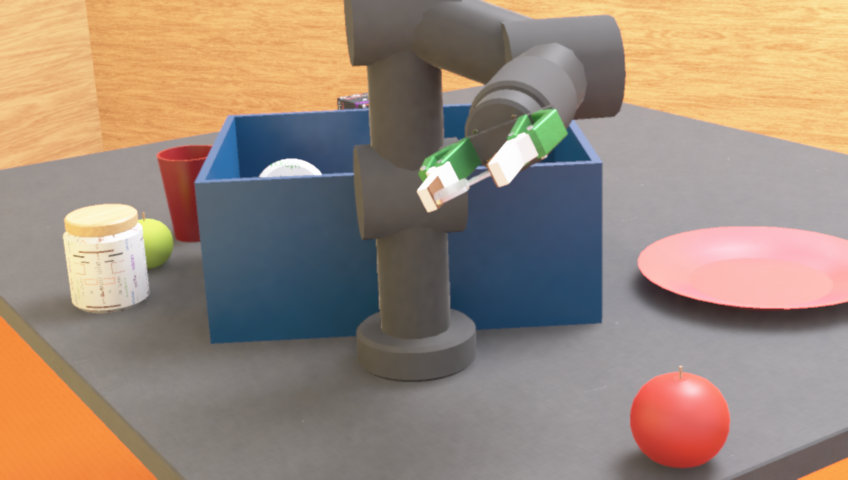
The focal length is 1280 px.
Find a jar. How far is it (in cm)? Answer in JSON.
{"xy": [105, 258], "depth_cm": 136.9}
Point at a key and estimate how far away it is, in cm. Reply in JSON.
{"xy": [457, 188], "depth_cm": 88.1}
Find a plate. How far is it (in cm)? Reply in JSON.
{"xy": [751, 267], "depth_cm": 143.6}
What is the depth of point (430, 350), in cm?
117.9
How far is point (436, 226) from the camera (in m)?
1.169
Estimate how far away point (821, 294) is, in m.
1.349
